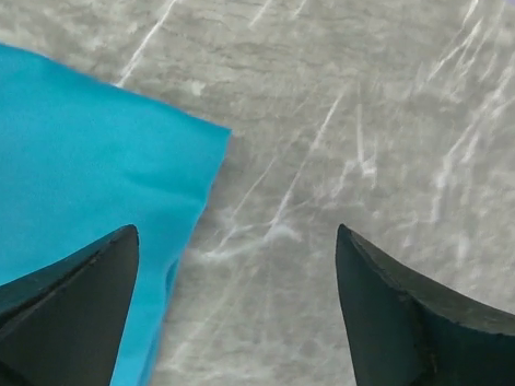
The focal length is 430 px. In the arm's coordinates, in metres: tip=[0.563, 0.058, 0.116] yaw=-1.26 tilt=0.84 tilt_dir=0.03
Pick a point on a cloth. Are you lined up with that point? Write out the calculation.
Cloth: pixel (24, 159)
Spot straight below the gripper: (191, 205)
Error right in the image ≈ -0.082 m
Error up in the image ≈ 0.026 m
Image right, in the arm's axes = (cos(yaw), sin(yaw)) = (cos(-1.26), sin(-1.26)) = (0.306, -0.952)
Image up, in the arm's axes = (-sin(yaw), cos(yaw)) = (0.952, 0.306)
Move = error right · image right + error up · image up = -0.082 · (0.306, -0.952) + 0.026 · (0.952, 0.306) = (0.000, 0.086) m
Target = tip + move = (0.563, 0.058) + (0.000, 0.086) = (0.563, 0.144) m
Distance to move = √(0.000² + 0.086²) = 0.086 m
Lined up (within 0.02 m)? 0.086 ≥ 0.02, so no
